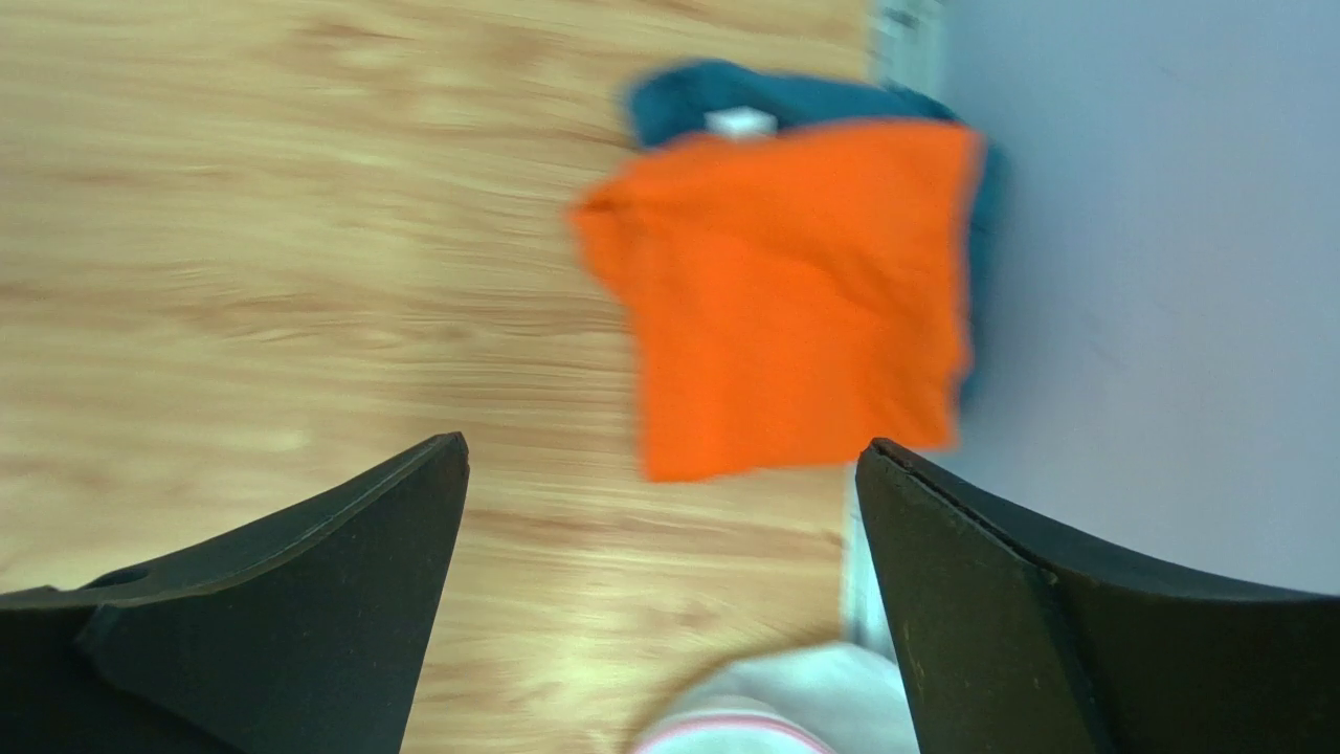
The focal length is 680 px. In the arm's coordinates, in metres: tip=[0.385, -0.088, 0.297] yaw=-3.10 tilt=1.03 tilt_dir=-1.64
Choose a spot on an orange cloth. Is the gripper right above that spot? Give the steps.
Orange cloth: pixel (775, 244)
Going straight down, the gripper lands at: (589, 464)
Offset right in the image ~ 0.113 m
Offset up in the image ~ 0.134 m
Image right, in the arm's axes = (cos(yaw), sin(yaw)) = (cos(-3.10), sin(-3.10)) = (-0.999, -0.042)
Image up, in the arm's axes = (-sin(yaw), cos(yaw)) = (0.042, -0.999)
Move = offset right * image right + offset up * image up = 0.113 * (-0.999, -0.042) + 0.134 * (0.042, -0.999) = (-0.107, -0.139) m
Goal = tip + move = (0.385, -0.088) + (-0.107, -0.139) = (0.278, -0.227) m
Length of the move = sqrt((-0.107)**2 + (-0.139)**2) = 0.175 m
Lined up (within 0.02 m)? 0.175 >= 0.02, so no
